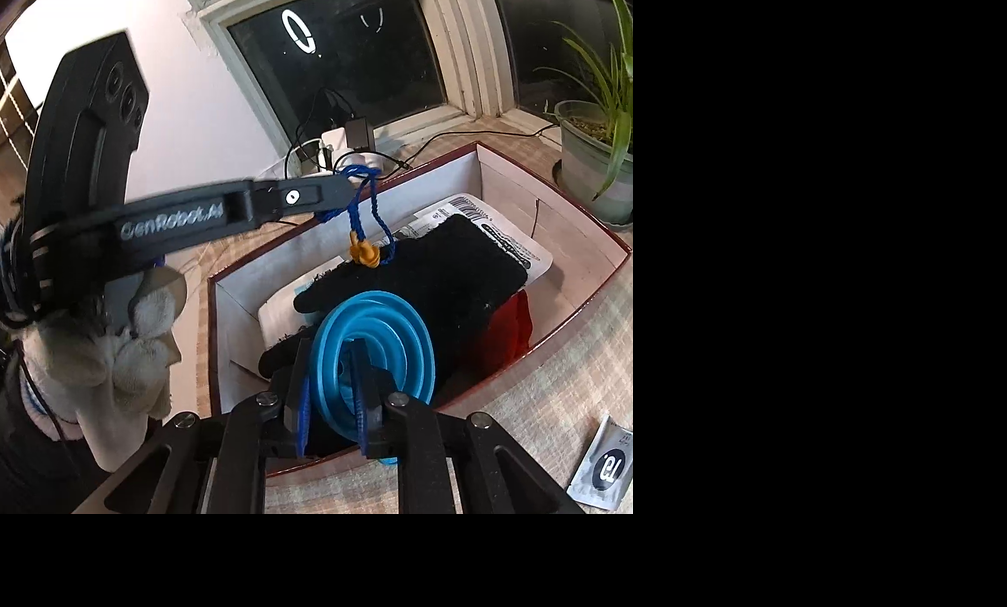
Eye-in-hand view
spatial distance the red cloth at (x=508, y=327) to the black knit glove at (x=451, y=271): 65 millimeters
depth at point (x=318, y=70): 395 millimeters
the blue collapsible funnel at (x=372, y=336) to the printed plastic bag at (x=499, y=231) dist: 167 millimeters
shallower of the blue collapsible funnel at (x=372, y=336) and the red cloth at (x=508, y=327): the blue collapsible funnel
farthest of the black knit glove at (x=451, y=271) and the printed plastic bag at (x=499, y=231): the printed plastic bag
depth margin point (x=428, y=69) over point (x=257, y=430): 365 millimeters
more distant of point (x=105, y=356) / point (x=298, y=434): point (x=105, y=356)
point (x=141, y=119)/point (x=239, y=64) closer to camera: point (x=141, y=119)
